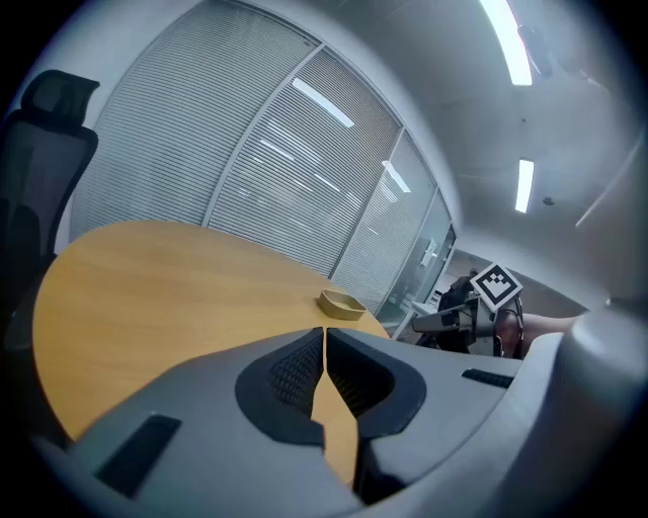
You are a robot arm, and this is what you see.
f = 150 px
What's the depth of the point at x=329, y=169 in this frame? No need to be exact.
1.2 meters
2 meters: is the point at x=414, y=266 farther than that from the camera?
yes
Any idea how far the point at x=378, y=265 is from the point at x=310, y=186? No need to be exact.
1.3 meters
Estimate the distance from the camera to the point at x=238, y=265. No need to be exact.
0.5 meters
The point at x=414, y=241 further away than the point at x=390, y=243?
yes
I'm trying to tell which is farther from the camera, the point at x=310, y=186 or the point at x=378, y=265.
the point at x=378, y=265
